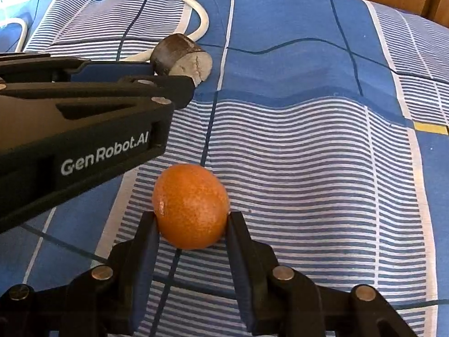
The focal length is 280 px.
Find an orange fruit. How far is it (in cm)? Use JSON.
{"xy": [191, 204], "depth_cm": 10.8}
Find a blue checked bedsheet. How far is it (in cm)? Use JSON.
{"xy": [391, 152], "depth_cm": 12.7}
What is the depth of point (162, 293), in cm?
11.3
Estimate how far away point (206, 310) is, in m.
0.11
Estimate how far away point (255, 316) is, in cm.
6.5
